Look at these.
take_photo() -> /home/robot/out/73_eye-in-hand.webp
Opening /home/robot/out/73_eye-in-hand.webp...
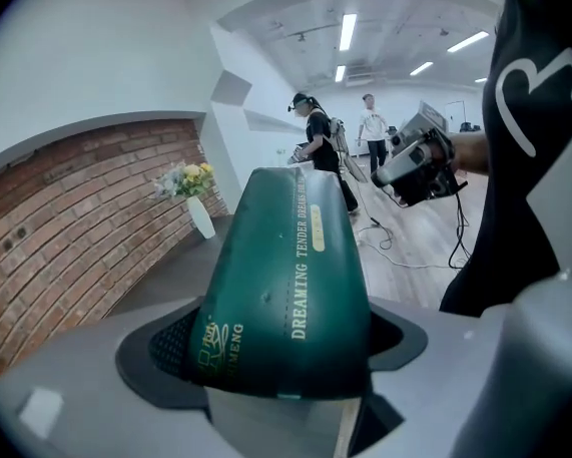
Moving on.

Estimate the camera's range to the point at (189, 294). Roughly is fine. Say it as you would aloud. thirty-seven centimetres
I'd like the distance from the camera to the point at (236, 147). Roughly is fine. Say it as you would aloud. ninety-three centimetres
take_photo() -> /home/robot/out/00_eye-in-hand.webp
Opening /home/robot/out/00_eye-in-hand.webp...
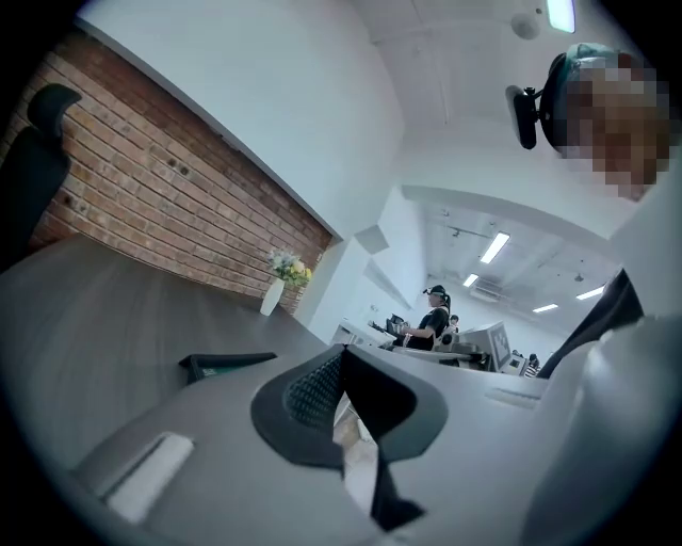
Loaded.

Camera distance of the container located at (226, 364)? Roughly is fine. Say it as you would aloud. twenty-five centimetres
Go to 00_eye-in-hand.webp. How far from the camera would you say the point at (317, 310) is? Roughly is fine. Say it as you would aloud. one hundred fifteen centimetres
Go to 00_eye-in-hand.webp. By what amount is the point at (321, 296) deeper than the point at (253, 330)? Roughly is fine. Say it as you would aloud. fifty-nine centimetres
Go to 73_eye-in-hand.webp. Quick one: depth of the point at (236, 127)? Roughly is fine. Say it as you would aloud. ninety-three centimetres
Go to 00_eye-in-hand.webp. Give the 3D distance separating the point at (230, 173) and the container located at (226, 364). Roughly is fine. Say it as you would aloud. seventy-nine centimetres
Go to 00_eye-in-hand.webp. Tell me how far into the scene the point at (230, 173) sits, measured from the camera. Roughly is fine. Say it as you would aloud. fifty-nine centimetres
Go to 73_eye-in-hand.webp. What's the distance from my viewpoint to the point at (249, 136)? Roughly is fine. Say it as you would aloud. one hundred nine centimetres
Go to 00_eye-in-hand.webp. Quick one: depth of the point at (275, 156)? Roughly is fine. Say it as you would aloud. sixty-three centimetres
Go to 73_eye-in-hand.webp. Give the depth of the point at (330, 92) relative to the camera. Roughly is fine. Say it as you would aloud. three hundred eighty-three centimetres
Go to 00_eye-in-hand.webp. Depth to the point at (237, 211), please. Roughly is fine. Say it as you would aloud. sixty-nine centimetres
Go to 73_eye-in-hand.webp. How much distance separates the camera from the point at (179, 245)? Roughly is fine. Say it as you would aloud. sixty-six centimetres
